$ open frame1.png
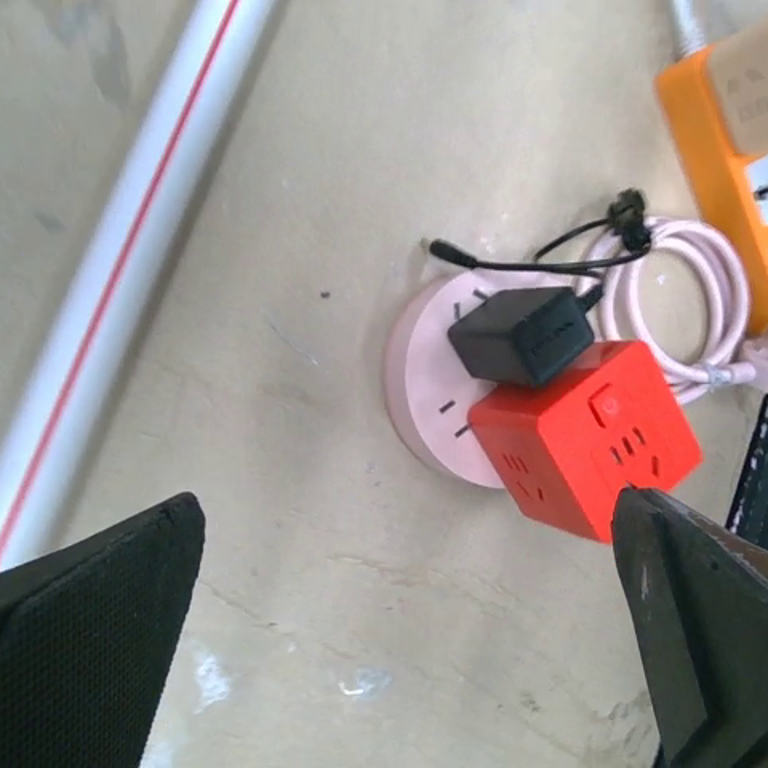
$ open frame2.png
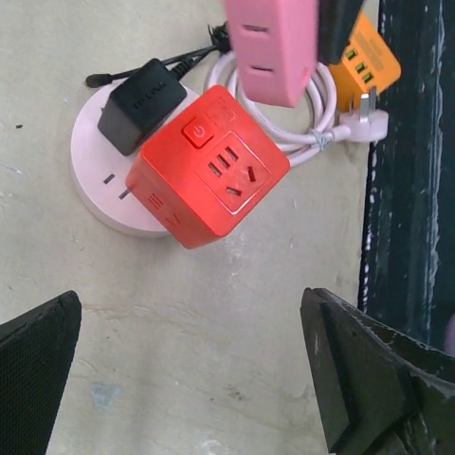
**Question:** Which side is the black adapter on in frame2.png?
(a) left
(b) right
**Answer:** (a)

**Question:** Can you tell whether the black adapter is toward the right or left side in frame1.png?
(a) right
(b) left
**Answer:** (a)

